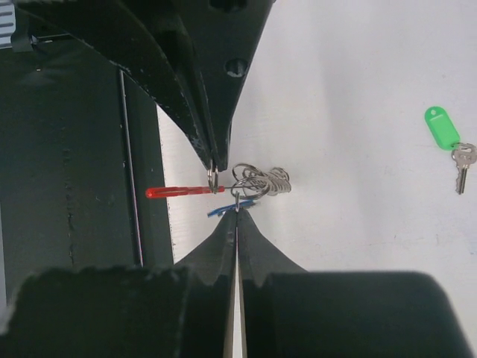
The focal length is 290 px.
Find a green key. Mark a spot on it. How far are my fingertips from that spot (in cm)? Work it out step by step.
Where the fingertips would meet: pixel (236, 217), depth ≈ 14.9 cm
Green key: pixel (446, 136), depth ≈ 29.4 cm
Ahead = object depth - fingertip depth = 29.4 - 14.9 = 14.5 cm
Right of the fingertips ≈ 21.3 cm
Down from the fingertips ≈ -6.5 cm
Straight-line distance = √(ahead² + right² + down²) = √(14.5² + 21.3² + (-6.5)²) = 26.6 cm
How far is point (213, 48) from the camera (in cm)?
8.2
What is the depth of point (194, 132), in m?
0.125
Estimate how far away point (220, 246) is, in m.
0.096
